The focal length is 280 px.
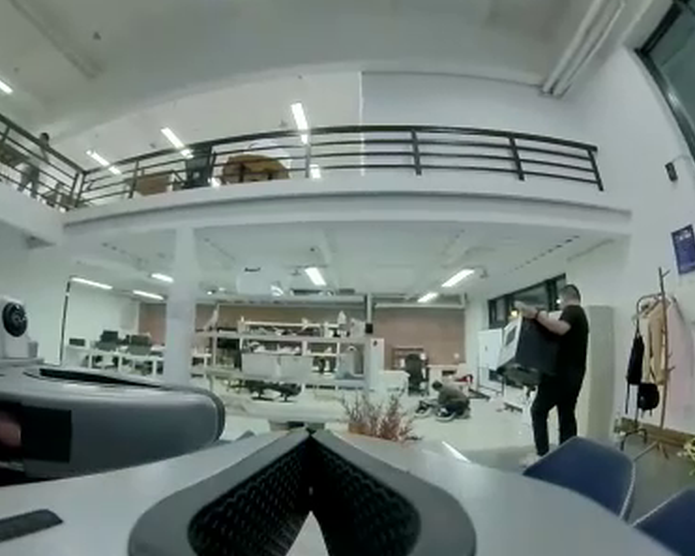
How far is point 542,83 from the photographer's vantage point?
3.41 meters

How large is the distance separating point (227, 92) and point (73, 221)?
349.9 cm

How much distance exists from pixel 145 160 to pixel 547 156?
5.40 meters

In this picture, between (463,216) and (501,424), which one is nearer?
(463,216)

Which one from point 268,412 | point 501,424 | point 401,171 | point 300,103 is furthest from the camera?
point 300,103

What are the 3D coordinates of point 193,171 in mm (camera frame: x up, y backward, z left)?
(1462, -3341, 2016)

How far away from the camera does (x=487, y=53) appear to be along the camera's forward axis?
3286 millimetres

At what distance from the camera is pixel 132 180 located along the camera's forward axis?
3.23 meters

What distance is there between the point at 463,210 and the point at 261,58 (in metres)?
3.37

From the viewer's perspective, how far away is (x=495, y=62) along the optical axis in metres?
3.35

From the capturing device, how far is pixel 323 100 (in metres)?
4.78

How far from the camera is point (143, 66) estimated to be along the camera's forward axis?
3162mm

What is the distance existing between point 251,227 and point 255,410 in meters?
1.97

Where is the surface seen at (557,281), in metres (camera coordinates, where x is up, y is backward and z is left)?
(-0.029, -4.471, -3.675)

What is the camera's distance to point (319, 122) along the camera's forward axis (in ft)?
17.22

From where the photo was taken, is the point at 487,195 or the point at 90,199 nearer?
the point at 487,195

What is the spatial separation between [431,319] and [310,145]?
460.2cm

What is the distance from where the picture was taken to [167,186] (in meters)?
3.30

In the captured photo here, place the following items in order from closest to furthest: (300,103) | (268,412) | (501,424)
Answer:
(268,412) < (501,424) < (300,103)

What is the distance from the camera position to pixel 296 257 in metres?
4.58

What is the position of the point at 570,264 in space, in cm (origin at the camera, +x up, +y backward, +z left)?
(22.9, -380.2, -337.8)

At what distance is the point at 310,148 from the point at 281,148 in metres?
0.37

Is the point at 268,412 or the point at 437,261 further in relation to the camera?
the point at 437,261
